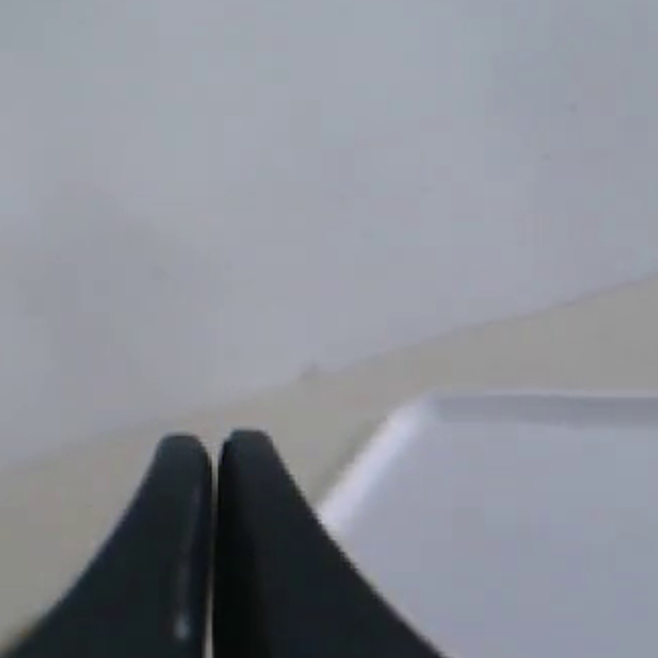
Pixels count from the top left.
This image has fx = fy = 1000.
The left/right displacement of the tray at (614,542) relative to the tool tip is 0.183 meters to the right.
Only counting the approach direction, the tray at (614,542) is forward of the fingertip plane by 0.278 meters.
